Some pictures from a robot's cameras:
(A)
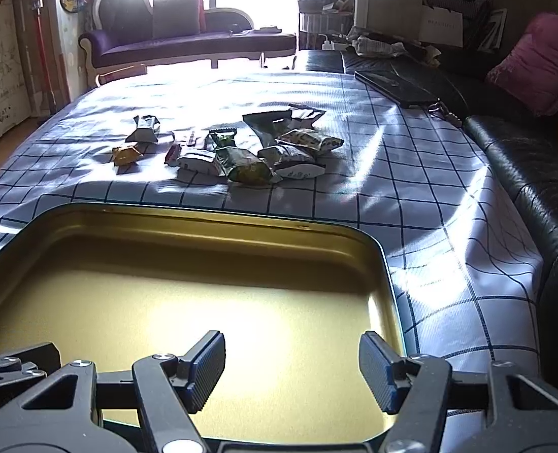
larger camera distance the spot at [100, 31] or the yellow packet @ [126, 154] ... the spot at [100, 31]
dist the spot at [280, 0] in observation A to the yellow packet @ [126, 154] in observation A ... 3.0 metres
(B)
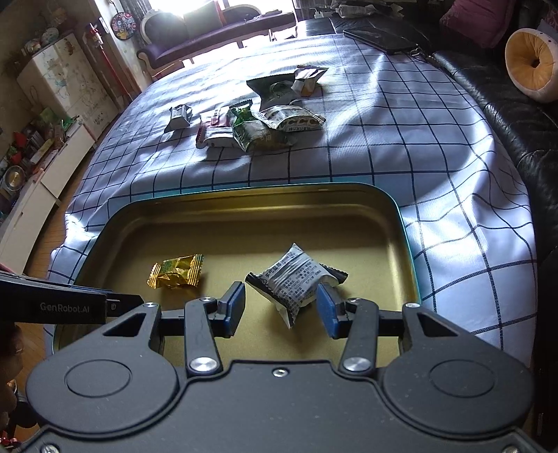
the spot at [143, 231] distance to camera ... 0.3 metres
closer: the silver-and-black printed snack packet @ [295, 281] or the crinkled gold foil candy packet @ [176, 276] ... the silver-and-black printed snack packet
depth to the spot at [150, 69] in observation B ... 2.2 metres
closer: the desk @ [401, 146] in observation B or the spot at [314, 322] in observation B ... the spot at [314, 322] in observation B
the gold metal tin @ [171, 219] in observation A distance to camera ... 0.3 metres
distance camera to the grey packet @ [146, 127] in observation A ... 0.4 metres
